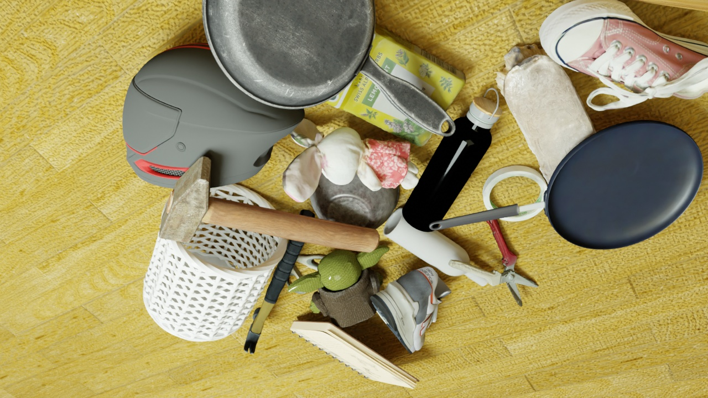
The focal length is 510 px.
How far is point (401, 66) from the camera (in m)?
0.65
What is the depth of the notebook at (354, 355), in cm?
97.9
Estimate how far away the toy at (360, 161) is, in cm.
70.3
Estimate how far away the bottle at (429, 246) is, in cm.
82.9
